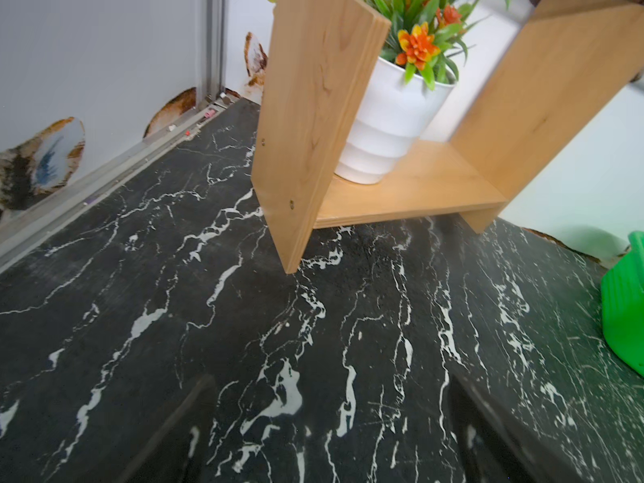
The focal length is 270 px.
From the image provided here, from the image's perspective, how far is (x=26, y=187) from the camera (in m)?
0.279

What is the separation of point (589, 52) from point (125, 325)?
560 mm

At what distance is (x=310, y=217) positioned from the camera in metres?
0.238

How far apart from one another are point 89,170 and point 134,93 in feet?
0.368

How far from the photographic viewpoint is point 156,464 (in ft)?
0.218

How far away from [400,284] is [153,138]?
41.9 centimetres

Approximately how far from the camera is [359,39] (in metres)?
0.149

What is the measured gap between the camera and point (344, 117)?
17.4cm

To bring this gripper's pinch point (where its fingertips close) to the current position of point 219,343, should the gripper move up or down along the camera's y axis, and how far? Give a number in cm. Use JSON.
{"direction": "down", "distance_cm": 3.1}

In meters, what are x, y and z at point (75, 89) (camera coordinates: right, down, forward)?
(-0.255, -0.147, 0.288)

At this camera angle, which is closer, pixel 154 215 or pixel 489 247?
pixel 154 215

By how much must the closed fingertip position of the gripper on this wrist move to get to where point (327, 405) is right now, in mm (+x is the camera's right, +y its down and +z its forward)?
(1, 79, 131)

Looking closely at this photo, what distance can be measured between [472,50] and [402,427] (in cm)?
48.1

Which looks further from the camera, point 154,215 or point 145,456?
point 154,215

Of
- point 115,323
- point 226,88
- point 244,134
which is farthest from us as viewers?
point 226,88

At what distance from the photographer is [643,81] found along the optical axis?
369mm

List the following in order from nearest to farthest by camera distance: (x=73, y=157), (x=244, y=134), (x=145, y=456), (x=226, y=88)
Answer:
(x=145, y=456)
(x=73, y=157)
(x=244, y=134)
(x=226, y=88)

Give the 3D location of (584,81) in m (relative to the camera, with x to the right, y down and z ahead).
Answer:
(0.325, -0.185, 0.315)

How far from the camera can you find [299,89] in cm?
21.7

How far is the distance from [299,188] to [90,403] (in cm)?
20.3

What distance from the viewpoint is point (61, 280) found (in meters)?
0.231

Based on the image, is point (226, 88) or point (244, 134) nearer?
point (244, 134)

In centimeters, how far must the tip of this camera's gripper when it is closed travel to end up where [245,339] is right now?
16.5

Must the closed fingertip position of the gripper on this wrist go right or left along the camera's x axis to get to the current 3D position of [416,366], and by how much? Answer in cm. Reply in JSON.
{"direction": "right", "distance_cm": 9.2}

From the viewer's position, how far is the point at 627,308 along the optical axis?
0.358m

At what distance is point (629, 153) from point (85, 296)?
75.9 centimetres

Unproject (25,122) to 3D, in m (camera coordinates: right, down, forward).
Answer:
(-0.271, -0.102, 0.258)
